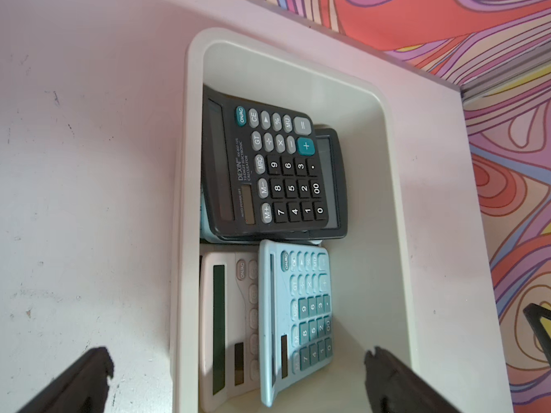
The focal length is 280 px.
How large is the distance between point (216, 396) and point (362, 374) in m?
0.147

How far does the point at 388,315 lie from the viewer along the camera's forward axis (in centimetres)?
27.6

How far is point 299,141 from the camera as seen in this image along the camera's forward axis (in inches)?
11.41

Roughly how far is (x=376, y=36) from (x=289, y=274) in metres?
0.521

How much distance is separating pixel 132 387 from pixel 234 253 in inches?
6.36

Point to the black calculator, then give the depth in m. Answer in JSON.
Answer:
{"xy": [270, 172], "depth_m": 0.264}

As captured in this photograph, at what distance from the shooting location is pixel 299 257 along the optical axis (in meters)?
0.284

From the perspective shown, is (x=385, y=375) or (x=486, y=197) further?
(x=486, y=197)

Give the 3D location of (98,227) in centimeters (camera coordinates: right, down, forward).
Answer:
(-18.2, 2.0, 25.8)

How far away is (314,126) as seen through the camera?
0.321m

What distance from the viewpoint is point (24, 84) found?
0.793 ft

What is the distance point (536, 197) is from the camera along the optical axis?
670mm

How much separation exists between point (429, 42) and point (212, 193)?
60.8cm

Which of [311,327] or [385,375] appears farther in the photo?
[311,327]

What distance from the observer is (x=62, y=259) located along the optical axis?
237 mm

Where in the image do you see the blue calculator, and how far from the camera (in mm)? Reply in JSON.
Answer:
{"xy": [304, 321], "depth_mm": 280}

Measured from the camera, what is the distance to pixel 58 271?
0.233 meters

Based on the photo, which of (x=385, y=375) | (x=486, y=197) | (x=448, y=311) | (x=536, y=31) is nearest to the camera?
(x=385, y=375)

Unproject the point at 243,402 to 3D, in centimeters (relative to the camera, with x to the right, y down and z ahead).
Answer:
(-3.0, 16.4, 24.3)
